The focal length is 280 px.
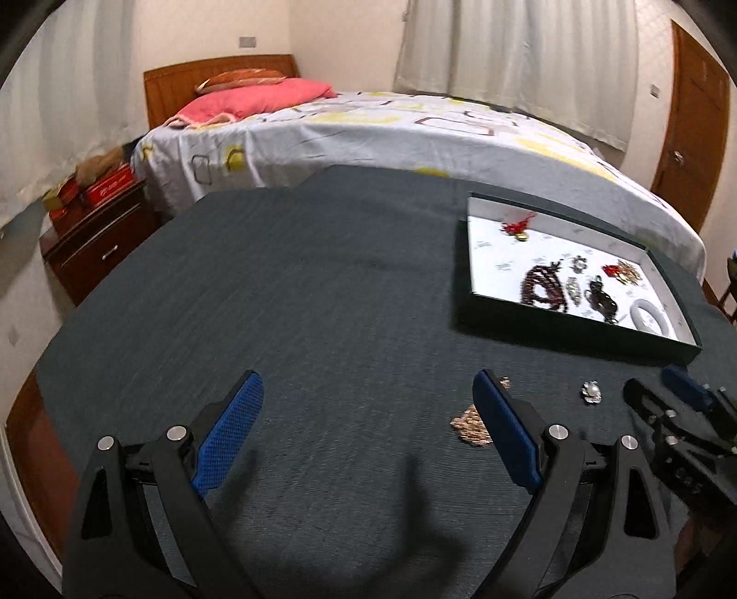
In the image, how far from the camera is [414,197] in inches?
16.13

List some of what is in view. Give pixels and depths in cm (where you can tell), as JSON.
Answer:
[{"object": "door", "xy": [691, 138]}, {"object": "necklace", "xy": [470, 426]}, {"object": "wooden nightstand", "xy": [97, 235]}, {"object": "bed", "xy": [392, 138], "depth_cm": 55.6}, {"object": "brooch", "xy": [591, 392], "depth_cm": 16.6}]

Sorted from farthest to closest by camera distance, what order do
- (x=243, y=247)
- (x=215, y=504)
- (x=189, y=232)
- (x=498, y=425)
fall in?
(x=189, y=232) → (x=243, y=247) → (x=215, y=504) → (x=498, y=425)

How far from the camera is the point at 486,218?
1.173 feet

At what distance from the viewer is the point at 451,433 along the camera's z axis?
0.528 ft

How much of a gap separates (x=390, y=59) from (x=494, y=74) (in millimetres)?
709

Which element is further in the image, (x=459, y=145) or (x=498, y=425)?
(x=459, y=145)

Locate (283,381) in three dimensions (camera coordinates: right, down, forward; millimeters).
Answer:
(-61, 59, 189)

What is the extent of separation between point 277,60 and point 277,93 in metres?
0.90

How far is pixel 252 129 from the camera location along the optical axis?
0.65 m

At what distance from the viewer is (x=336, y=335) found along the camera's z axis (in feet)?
0.72

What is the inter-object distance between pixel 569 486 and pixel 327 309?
8.40 inches

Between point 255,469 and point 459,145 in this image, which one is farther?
point 459,145

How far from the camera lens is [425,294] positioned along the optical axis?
0.25 m

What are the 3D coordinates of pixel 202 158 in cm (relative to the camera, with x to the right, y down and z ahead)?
(-53.2, -44.5, 71.7)

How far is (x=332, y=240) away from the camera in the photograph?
1.021 ft

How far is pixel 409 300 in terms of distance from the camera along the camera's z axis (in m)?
0.25

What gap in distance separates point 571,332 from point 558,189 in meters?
0.44
